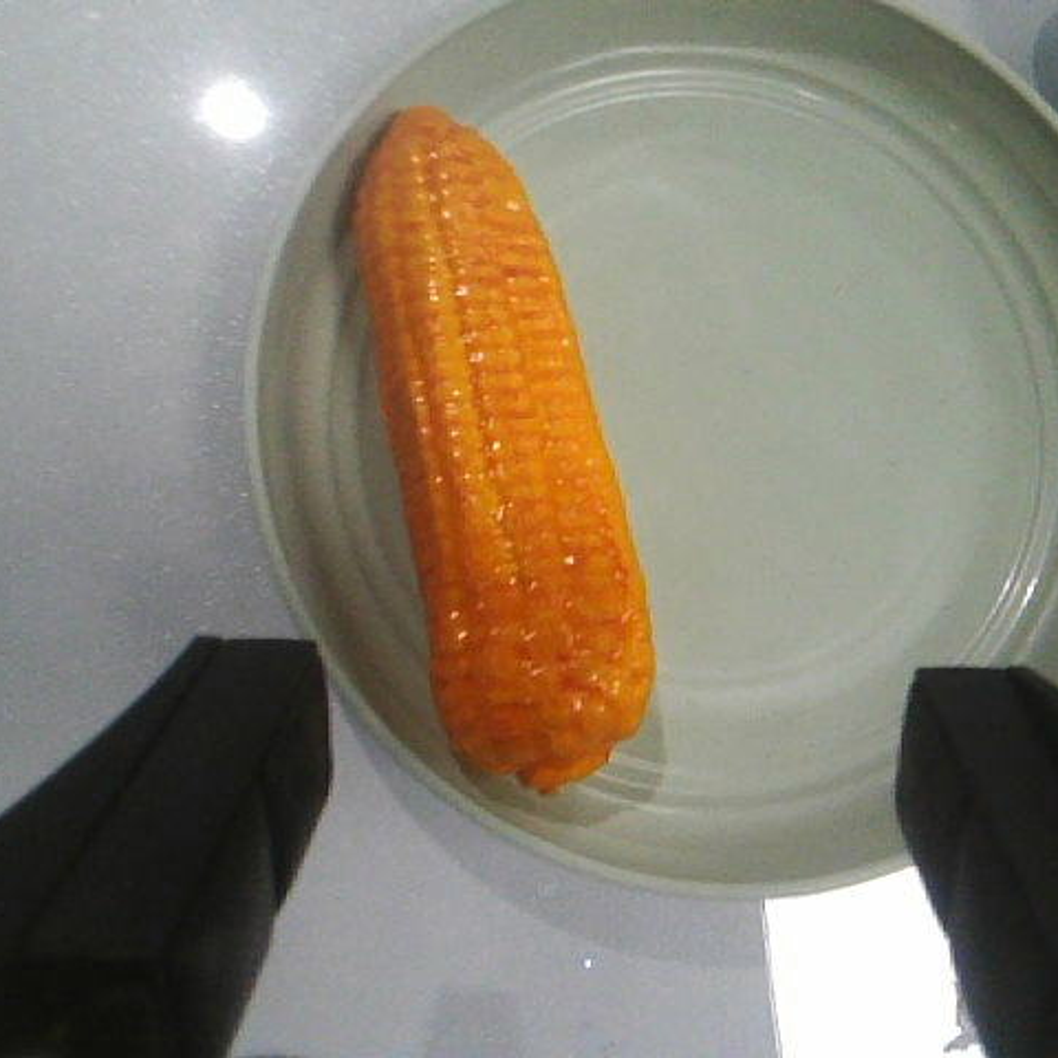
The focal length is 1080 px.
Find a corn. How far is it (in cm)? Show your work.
Location: (530, 578)
Edges: (444, 113), (564, 783)
Size in the image = sqrt((564 - 444)**2 + (783 - 113)**2) = 681 px
Physical size ~ 13.4 cm
Depth = focal length * physical size / size in the image = 1080 * 13.4 / 681 = 21.3 cm
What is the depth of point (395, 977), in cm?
22.0
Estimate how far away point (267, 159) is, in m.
0.245
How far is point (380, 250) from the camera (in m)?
0.210
